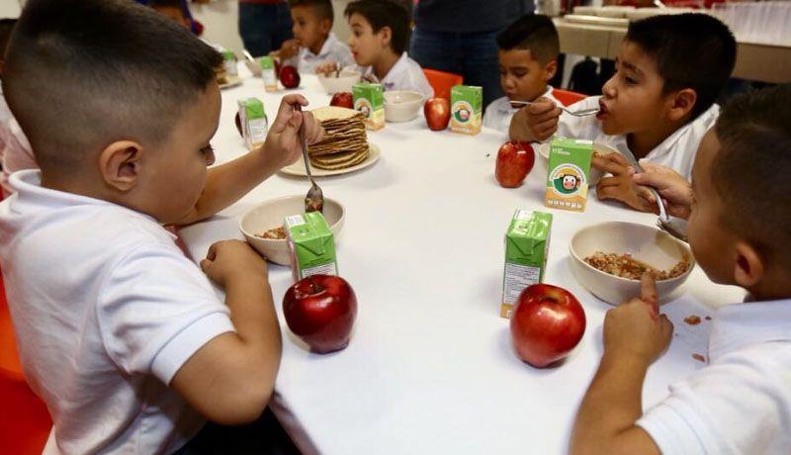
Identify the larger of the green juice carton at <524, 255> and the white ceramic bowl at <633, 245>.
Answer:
The white ceramic bowl.
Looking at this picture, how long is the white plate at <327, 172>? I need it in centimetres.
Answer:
17.4cm.
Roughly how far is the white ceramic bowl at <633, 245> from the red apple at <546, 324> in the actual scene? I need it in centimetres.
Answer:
25.8cm.
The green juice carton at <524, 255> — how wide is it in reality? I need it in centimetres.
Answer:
4.4cm.
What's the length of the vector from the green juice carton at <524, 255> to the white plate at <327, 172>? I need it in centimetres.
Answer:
48.1cm.
